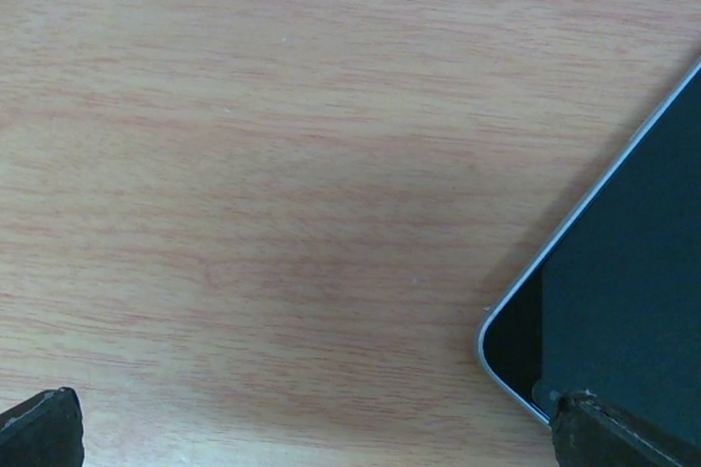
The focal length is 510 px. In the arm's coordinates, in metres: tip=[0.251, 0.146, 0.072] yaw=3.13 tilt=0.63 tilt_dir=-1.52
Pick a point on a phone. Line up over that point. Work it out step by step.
Phone: at (618, 314)
Where the gripper would land: (325, 384)
Gap right in the image: about 0.087 m
Gap up in the image: about 0.021 m
Image right, in the arm's axes = (cos(yaw), sin(yaw)) = (cos(3.13), sin(3.13)) = (-1.000, 0.012)
Image up, in the arm's axes = (-sin(yaw), cos(yaw)) = (-0.012, -1.000)
Move = gap right * image right + gap up * image up = 0.087 * (-1.000, 0.012) + 0.021 * (-0.012, -1.000) = (-0.087, -0.020) m
New position = tip + move = (0.251, 0.146) + (-0.087, -0.020) = (0.164, 0.126) m
Length of the move = sqrt((-0.087)^2 + (-0.020)^2) = 0.089 m
Already lined up (within 0.02 m)? 0.089 >= 0.02, so no
